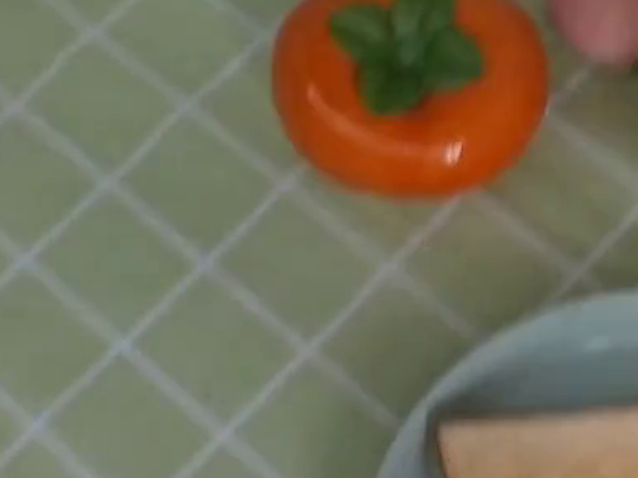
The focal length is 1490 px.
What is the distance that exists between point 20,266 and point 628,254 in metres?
0.208

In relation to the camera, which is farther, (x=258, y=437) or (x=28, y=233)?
(x=28, y=233)

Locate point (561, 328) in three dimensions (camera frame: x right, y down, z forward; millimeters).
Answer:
(76, 28, 464)

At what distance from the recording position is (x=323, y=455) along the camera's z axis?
1.570ft

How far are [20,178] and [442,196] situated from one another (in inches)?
6.10

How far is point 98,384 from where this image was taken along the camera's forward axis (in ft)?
1.638

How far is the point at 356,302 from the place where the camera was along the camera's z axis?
0.499m

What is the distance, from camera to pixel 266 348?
49.7cm

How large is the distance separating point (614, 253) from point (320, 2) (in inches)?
4.99

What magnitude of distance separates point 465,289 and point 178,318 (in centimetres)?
9.7

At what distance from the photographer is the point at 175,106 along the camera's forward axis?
540 mm

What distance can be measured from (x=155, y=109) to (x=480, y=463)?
0.186 m

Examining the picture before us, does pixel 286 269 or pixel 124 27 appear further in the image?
pixel 124 27

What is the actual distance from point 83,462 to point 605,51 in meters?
0.213

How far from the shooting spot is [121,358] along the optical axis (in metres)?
0.502

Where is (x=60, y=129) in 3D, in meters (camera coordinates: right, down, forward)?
(-0.093, -0.039, 0.543)

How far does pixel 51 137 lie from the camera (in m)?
0.541

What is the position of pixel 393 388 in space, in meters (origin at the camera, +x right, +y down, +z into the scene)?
(0.024, 0.049, 0.485)

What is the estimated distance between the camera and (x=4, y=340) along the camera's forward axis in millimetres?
511

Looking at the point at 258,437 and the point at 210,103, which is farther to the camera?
the point at 210,103

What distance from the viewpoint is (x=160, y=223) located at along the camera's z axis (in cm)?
52.1
